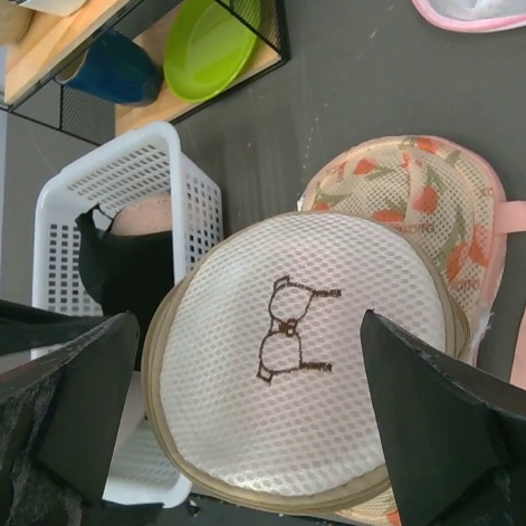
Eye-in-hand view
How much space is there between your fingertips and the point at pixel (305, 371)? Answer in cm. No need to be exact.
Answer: 7
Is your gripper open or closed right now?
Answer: The gripper is open, with its fingers spread wide apart.
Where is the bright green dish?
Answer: It is on the wooden shelf, next to the blue cup.
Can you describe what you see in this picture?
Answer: A round white mesh laundry bag with an embroidered bra design sits between two dark gripper fingers, with a white plastic basket, an orange-patterned mesh bag and a small shelf holding dishes around it on a grey surface.
